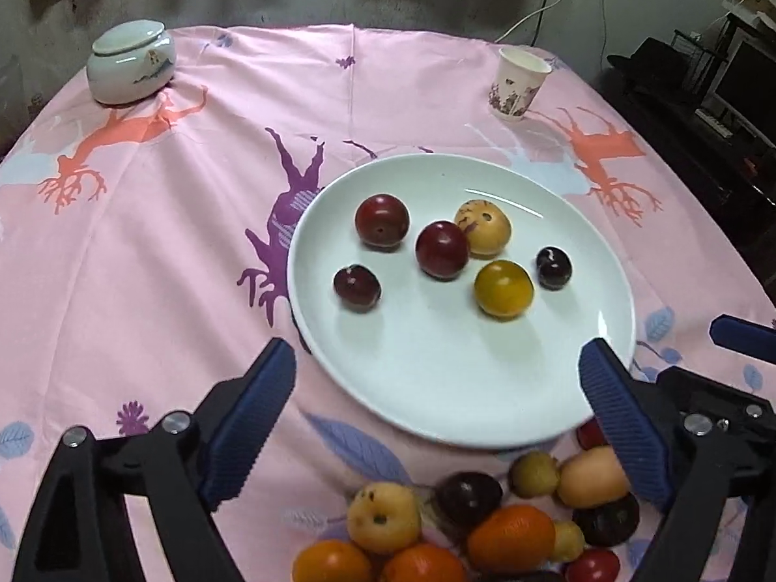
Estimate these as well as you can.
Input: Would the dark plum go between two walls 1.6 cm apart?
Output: No.
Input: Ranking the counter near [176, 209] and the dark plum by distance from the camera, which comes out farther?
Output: counter
